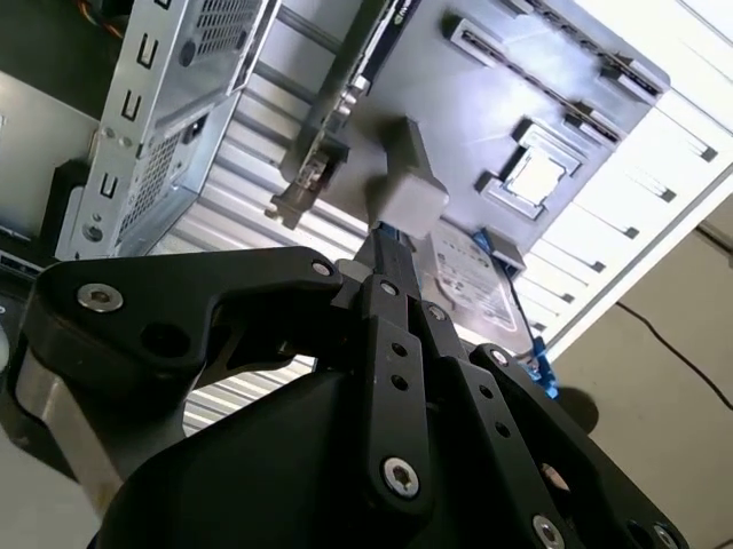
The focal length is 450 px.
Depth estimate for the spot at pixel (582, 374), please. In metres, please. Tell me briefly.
The spot at pixel (582, 374) appears at a camera distance of 1.561 m.
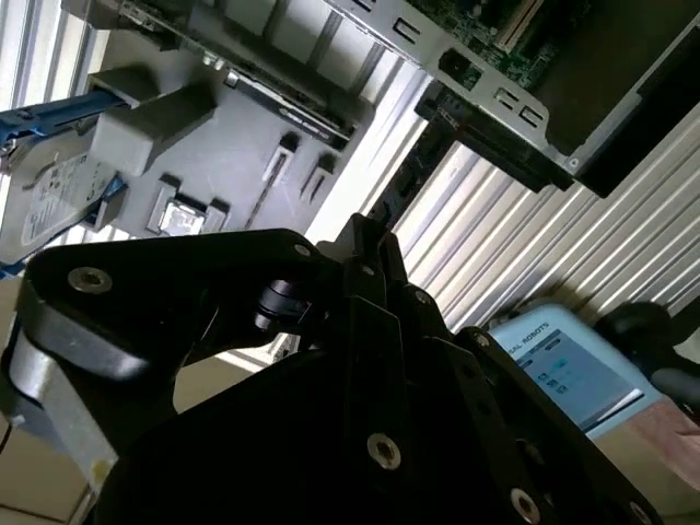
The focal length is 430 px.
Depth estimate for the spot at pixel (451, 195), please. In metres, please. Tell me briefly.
The spot at pixel (451, 195) appears at a camera distance of 0.393 m.
